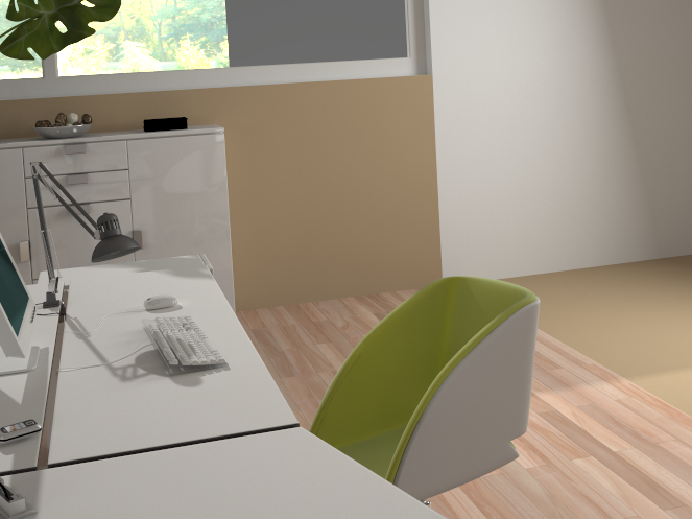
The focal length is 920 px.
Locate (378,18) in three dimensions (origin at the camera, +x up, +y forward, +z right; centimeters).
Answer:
(146, 545, 20)

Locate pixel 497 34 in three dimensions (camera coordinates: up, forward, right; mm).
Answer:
(1381, 5547, 940)

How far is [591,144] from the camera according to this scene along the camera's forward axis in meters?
5.86

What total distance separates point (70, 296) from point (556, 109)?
3.64 m

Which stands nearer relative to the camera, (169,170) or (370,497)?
(370,497)

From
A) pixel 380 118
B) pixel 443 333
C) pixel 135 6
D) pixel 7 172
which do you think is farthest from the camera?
pixel 380 118

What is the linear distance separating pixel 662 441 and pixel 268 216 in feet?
8.82

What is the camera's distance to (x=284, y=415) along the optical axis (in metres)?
1.97

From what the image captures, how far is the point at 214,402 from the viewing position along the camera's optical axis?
6.78ft

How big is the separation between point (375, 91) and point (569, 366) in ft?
6.75

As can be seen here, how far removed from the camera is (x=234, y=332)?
8.43 feet

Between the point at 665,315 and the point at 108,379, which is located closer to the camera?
the point at 108,379

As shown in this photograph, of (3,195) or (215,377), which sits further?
(3,195)

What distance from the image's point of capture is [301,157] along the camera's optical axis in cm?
537

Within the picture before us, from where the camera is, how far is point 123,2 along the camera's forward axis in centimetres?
505

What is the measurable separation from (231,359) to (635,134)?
170 inches

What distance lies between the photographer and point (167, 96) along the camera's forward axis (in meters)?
5.10

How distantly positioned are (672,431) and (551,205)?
2575mm

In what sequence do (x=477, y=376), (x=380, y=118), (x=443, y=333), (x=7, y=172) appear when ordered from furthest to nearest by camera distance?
(x=380, y=118) > (x=7, y=172) > (x=443, y=333) > (x=477, y=376)

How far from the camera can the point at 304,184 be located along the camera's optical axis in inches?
213

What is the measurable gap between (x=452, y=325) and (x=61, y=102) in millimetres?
3188

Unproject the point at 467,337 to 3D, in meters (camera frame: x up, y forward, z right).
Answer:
(-0.21, 2.52, 0.32)

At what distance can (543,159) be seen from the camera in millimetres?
5789
